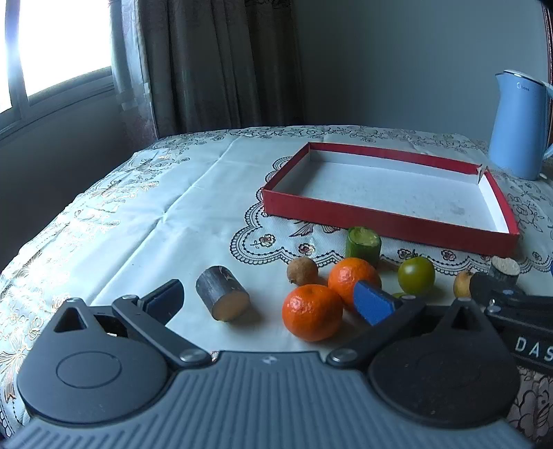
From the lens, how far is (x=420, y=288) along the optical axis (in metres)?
0.177

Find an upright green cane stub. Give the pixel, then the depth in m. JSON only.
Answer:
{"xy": [363, 243], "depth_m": 0.210}

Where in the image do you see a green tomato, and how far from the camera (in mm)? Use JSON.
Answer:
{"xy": [415, 275], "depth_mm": 179}

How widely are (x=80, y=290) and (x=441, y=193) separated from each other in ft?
1.589

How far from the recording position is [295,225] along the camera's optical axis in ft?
0.956

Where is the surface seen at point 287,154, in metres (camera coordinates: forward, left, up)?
(0.476, -0.033, 0.121)

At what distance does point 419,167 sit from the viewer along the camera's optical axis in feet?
1.167

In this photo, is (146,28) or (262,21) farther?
(262,21)

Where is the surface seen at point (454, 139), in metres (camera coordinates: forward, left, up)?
(0.525, -0.483, 0.209)

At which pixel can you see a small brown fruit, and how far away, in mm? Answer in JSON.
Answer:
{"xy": [301, 270], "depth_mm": 209}

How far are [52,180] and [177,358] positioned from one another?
88.7 centimetres

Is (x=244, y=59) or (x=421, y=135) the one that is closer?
(x=421, y=135)

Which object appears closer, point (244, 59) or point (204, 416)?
point (204, 416)

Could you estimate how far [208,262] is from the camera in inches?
9.98

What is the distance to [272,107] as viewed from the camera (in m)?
1.165

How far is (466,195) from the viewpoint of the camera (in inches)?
11.87

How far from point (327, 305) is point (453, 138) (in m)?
0.644

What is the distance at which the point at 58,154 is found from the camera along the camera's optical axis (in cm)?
60.4

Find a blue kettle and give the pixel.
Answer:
(518, 128)

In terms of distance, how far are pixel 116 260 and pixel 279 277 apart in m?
0.194

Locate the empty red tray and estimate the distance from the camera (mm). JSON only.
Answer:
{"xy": [380, 219], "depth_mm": 245}

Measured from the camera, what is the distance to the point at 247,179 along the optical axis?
0.401 m

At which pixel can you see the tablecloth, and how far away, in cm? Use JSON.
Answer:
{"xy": [138, 225], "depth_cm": 32.4}
